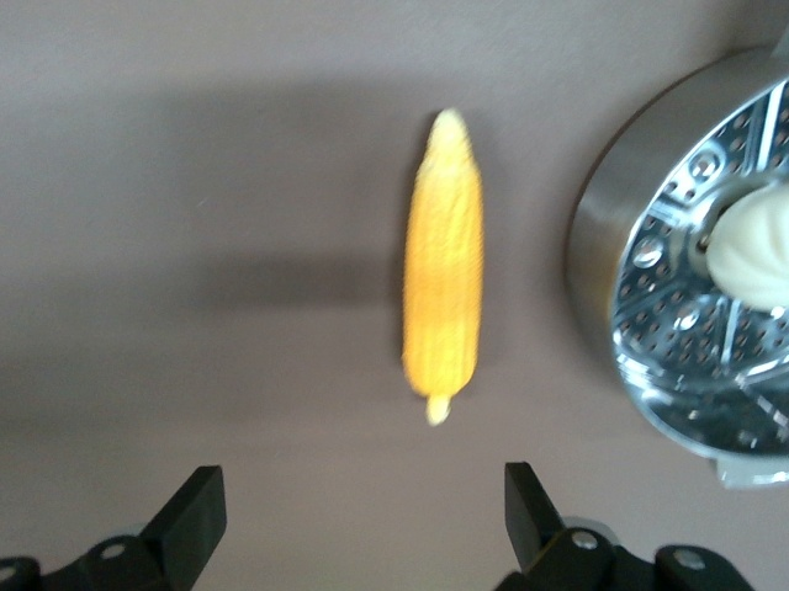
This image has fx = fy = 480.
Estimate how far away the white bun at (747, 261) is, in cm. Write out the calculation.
True span ≈ 7.0 cm
Edges: (747, 195), (747, 305)
Span in the image = 305 - 195 = 110 px
Distance from the camera = focal length * true span / span in the image = 480 * 7.0 / 110 = 30.5 cm
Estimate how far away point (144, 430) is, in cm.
39.0
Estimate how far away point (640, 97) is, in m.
0.282
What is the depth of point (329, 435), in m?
0.390
